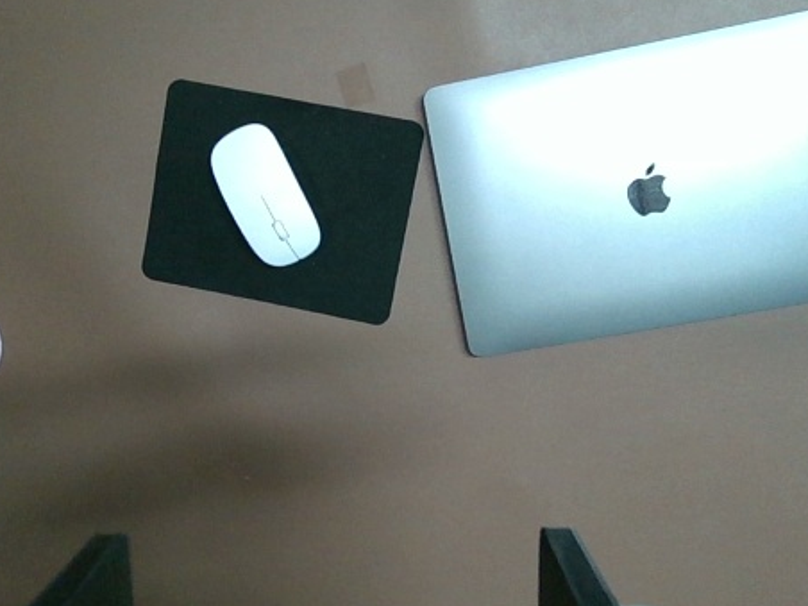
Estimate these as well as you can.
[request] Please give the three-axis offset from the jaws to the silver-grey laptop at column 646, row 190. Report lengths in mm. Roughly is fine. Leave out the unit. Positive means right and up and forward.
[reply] (+206, +101, +363)
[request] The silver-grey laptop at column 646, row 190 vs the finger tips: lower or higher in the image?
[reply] higher
